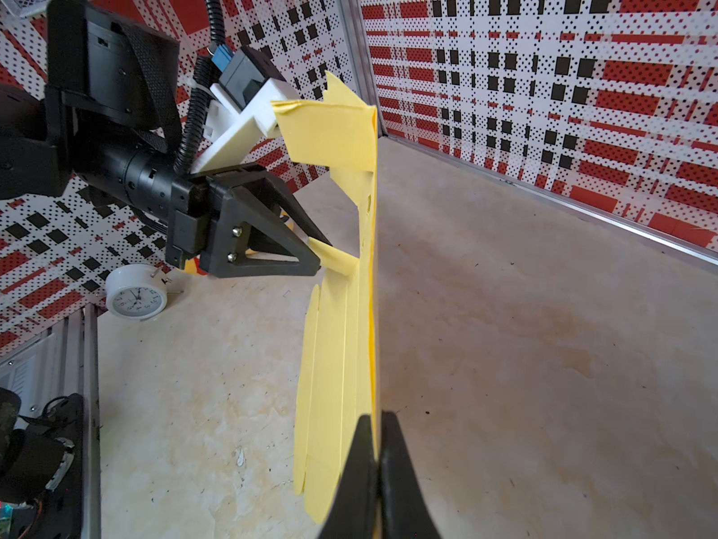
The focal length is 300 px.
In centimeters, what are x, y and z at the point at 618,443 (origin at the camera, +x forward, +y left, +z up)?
(27.0, -23.9, -15.0)

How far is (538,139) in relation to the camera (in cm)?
49.3

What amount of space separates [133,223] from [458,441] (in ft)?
2.194

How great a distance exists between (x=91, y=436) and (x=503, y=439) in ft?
1.729

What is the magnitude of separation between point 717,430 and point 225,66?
0.491 metres

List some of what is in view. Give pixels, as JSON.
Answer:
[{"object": "pale yellow die-cut cardboard sheet", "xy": [341, 355]}]

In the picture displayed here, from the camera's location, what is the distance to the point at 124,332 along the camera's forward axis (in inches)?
21.55

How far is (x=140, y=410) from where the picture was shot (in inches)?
17.21

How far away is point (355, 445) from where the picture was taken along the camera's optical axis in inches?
3.12

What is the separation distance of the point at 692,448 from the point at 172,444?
1.786ft

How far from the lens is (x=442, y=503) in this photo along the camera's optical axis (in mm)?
281

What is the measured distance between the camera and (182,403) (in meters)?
0.427

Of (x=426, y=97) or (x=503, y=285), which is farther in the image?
(x=426, y=97)

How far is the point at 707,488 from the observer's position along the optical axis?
237 millimetres

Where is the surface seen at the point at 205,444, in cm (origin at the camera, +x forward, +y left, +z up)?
(38.1, 18.5, -19.9)

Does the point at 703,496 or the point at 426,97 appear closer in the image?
the point at 703,496

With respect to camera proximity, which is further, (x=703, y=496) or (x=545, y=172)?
(x=545, y=172)

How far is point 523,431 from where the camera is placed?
11.67 inches
